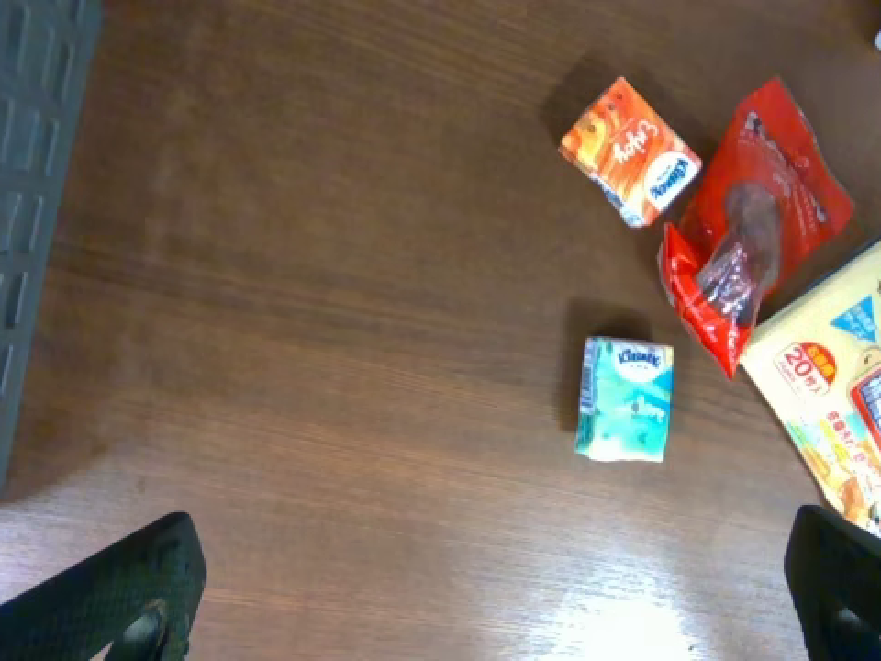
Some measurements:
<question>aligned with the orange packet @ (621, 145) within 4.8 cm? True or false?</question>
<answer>false</answer>
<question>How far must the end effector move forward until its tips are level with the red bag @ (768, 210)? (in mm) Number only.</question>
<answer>292</answer>
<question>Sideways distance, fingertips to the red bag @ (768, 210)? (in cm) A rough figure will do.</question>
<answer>right: 17</answer>
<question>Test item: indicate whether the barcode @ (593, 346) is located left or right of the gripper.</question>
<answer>right</answer>
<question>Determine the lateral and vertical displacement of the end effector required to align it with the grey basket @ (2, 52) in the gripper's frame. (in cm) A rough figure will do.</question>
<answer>left: 20 and up: 7</answer>
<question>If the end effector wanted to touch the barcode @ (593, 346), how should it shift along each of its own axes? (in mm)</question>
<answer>right: 59, down: 99 and forward: 258</answer>
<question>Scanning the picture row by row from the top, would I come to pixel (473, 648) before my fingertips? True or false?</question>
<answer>false</answer>
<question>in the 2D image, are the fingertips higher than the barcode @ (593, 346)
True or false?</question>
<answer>false</answer>
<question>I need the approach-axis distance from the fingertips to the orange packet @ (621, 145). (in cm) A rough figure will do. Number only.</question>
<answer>29</answer>
